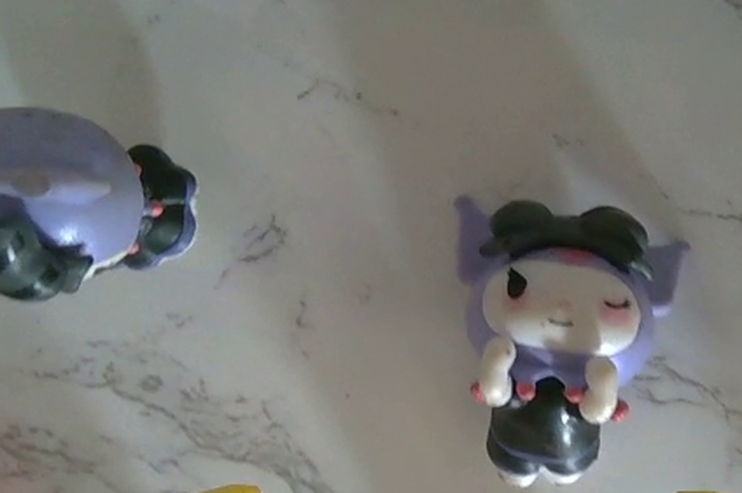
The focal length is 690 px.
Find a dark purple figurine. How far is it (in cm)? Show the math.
Location: (571, 289)
Endpoints: (553, 480), (572, 215)
Span in the image = sqrt((572 - 553)**2 + (480 - 215)**2) = 266 px
Real span ~ 5.1 cm
Depth = focal length * real span / span in the image = 690 * 5.1 / 266 = 13.2 cm
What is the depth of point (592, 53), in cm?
15.1
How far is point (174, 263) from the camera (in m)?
0.164
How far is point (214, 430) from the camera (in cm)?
16.4
